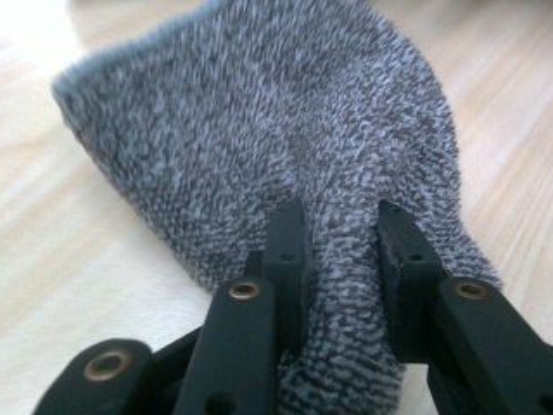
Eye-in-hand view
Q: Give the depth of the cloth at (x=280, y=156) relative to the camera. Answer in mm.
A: 103 millimeters
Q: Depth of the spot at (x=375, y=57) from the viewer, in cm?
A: 12.6 centimeters
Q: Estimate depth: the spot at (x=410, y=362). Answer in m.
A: 0.075 meters
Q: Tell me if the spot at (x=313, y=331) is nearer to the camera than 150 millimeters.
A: yes
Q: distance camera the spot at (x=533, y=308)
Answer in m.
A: 0.119 meters
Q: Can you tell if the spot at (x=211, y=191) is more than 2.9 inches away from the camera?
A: yes
